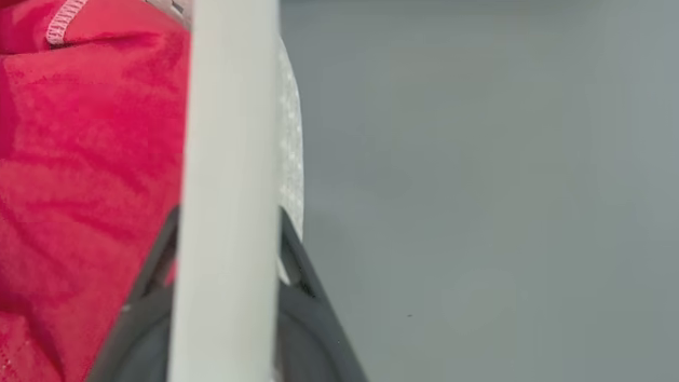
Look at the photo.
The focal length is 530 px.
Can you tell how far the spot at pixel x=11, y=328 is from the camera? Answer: 14.3 cm
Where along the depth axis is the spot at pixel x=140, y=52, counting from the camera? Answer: 14.4 cm
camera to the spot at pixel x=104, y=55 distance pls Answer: 14.3 cm
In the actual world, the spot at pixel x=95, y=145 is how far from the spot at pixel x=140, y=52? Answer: 3.1 cm
